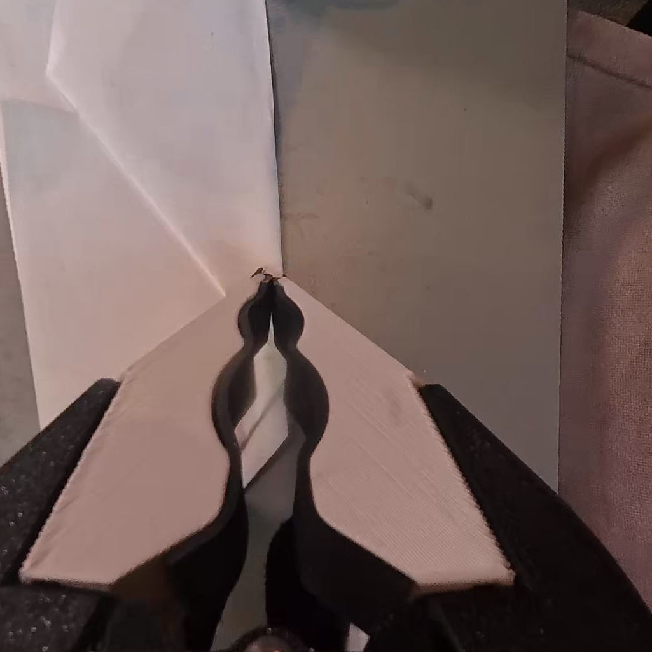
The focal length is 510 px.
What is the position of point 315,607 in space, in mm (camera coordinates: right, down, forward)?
(-4, 82, 147)

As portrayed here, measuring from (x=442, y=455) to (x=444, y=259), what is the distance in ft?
0.316

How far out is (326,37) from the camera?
0.166 meters

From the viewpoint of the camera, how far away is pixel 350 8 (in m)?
0.169

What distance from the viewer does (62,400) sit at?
0.135 m

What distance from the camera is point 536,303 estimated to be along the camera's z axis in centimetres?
17.5

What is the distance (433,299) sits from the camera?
0.166 metres

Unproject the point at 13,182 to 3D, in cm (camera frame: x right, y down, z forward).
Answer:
(-8.8, -4.0, 13.7)

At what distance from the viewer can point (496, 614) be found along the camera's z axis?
62 millimetres

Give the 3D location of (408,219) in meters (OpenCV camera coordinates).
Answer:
(0.025, -0.033, 0.167)

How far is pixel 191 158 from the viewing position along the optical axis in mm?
151

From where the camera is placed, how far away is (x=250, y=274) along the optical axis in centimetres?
15.2

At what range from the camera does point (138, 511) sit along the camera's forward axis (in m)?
0.070
